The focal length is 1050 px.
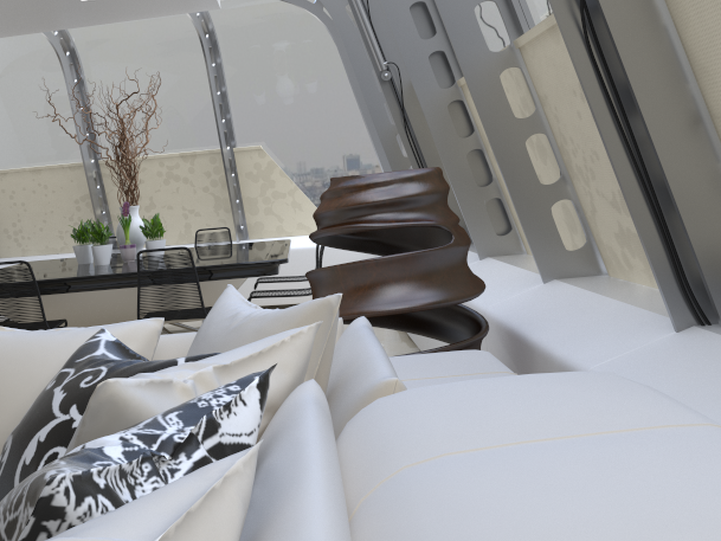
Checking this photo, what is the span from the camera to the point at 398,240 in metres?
4.02

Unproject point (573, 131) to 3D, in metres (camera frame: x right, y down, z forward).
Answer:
(0.81, -0.53, 4.03)

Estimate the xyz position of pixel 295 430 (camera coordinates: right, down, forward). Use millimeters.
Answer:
(-91, 221, 1469)

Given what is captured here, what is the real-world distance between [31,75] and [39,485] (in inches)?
426

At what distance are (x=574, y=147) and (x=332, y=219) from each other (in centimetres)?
110

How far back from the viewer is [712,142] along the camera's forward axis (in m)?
2.79

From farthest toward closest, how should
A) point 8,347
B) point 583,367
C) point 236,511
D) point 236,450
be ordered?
1. point 583,367
2. point 8,347
3. point 236,450
4. point 236,511

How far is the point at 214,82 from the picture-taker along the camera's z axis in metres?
10.6

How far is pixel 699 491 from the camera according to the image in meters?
1.07

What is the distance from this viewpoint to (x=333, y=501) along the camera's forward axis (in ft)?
3.77

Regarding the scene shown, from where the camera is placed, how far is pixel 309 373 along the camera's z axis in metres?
2.08

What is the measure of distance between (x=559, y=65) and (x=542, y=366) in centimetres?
115

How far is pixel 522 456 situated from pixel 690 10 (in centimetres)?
170

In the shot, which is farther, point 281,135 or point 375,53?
point 281,135

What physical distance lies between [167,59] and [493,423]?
9909mm

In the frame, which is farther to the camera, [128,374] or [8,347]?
[8,347]

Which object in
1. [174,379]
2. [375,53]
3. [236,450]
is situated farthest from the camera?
[375,53]

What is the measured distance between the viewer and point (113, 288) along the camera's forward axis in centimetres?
690

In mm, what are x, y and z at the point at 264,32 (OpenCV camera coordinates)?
(-973, -2416, 10510)

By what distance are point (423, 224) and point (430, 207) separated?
0.10 m

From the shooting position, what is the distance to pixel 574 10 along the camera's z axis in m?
2.83

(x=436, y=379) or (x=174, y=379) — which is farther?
(x=436, y=379)

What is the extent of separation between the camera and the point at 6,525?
1.08m
